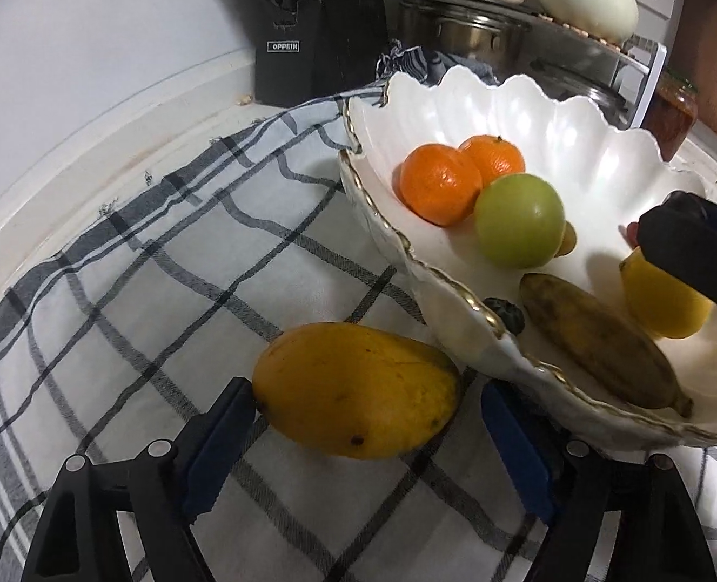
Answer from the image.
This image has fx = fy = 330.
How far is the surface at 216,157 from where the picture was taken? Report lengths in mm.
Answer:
Approx. 232 mm.
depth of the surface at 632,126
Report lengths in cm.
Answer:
Approx. 28.7 cm.
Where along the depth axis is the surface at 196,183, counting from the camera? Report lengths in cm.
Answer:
Approx. 21.6 cm.
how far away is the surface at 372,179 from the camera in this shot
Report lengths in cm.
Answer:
Approx. 13.0 cm.
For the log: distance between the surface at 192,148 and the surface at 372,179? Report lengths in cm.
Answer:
Approx. 22.2 cm.
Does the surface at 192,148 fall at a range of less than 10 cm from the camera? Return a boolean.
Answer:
False
